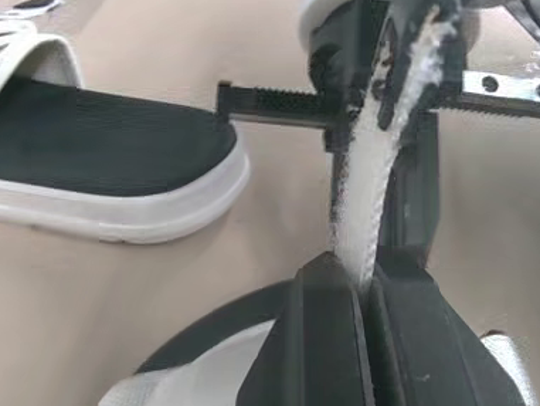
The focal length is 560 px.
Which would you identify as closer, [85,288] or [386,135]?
[386,135]

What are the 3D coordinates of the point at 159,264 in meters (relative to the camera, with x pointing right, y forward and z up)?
(-0.047, 0.240, -0.026)

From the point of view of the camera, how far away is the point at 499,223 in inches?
9.98

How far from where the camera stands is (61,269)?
240 millimetres

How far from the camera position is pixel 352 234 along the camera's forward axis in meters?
0.080

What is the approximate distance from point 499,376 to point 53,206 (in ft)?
0.704

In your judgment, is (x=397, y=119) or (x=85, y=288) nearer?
(x=397, y=119)

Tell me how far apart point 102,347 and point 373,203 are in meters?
0.152

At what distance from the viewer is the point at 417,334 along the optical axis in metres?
0.066

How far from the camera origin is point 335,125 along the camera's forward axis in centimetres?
19.9

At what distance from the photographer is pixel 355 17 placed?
0.565ft

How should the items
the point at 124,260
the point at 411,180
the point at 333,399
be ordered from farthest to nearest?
the point at 124,260 > the point at 411,180 > the point at 333,399

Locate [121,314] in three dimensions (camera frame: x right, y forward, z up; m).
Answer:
(-0.057, 0.215, -0.043)

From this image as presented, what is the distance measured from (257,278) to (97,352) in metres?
0.067

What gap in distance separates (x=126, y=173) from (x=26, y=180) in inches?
1.71

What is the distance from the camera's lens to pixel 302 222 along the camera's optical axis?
10.13 inches

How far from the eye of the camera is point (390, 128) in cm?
8.0

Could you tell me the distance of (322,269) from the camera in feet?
0.254

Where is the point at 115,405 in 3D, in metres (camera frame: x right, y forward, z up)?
(-0.039, 0.141, -0.051)

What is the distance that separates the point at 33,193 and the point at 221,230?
8.0 centimetres

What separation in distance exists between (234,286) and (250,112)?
0.069 m

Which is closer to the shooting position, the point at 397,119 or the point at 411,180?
the point at 397,119

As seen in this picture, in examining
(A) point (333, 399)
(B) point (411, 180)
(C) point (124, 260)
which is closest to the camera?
(A) point (333, 399)
